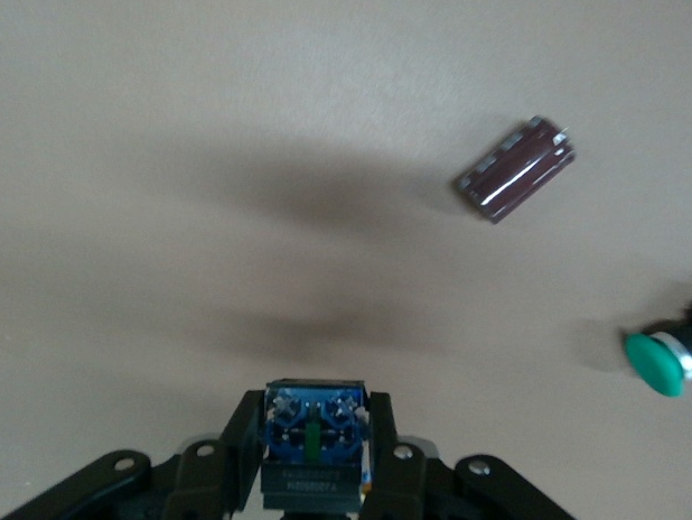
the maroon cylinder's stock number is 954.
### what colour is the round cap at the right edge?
green

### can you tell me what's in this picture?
a dark maroon cylinder and a green-capped button lie on a plain pale surface, with a black gripper holding a blue see-through part at the bottom.

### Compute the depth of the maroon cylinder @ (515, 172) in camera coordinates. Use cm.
21.2 cm.

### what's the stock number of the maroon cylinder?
954

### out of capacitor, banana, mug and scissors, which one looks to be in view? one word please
capacitor

